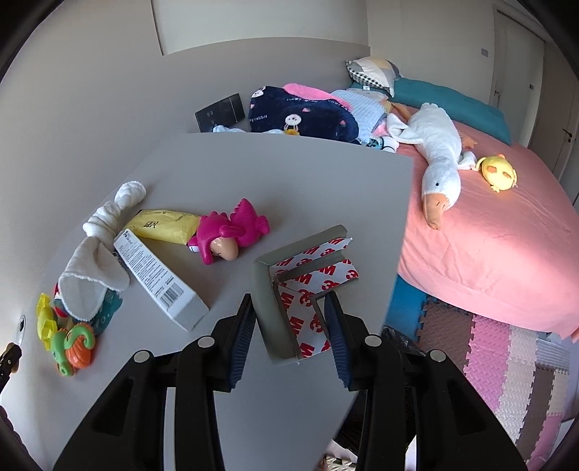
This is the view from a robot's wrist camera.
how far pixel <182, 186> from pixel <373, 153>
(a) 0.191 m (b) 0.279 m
(b) 0.279 m
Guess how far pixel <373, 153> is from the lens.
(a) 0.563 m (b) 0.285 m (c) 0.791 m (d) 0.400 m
(b) 0.285 m
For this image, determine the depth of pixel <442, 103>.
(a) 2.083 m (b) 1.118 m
(b) 1.118 m
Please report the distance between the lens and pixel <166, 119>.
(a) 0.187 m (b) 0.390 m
(b) 0.390 m
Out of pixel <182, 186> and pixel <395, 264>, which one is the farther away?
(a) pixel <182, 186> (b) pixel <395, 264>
(a) pixel <182, 186>
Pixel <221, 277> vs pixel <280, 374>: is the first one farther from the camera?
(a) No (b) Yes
(b) Yes
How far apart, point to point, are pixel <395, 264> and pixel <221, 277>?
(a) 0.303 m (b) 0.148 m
(b) 0.148 m
